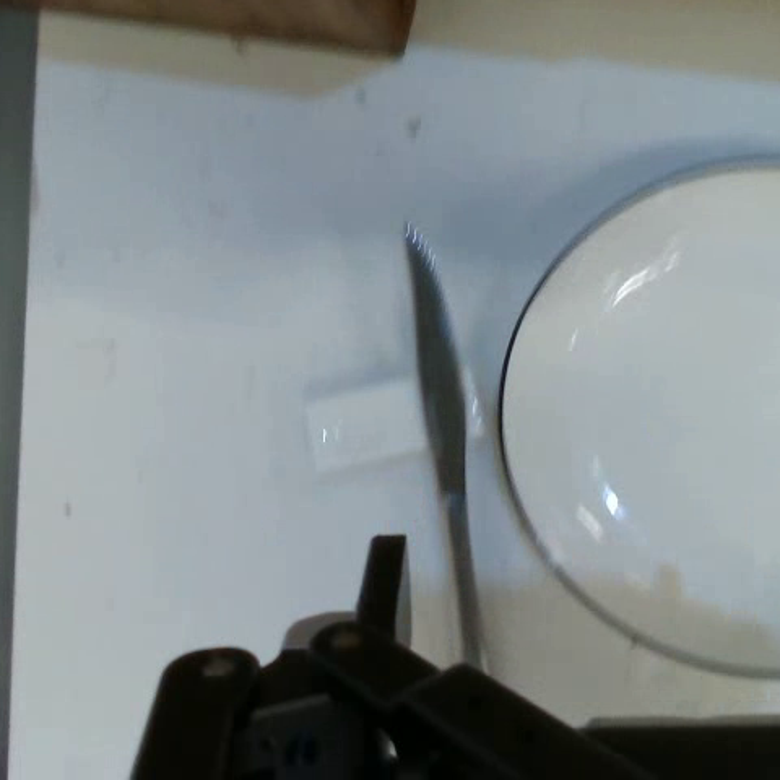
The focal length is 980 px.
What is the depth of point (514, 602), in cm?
39.7
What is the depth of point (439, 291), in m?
0.413
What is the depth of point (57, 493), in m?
0.448
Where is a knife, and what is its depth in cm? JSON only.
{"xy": [436, 348], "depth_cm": 41.1}
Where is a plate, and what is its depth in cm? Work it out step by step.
Location: (732, 390)
Endpoints: (731, 168), (731, 671)
Size in the image = 671 - 168 = 503 px
Actual size ~ 18.9 cm
Depth = focal length * actual size / size in the image = 980 * 18.9 / 503 = 36.8 cm
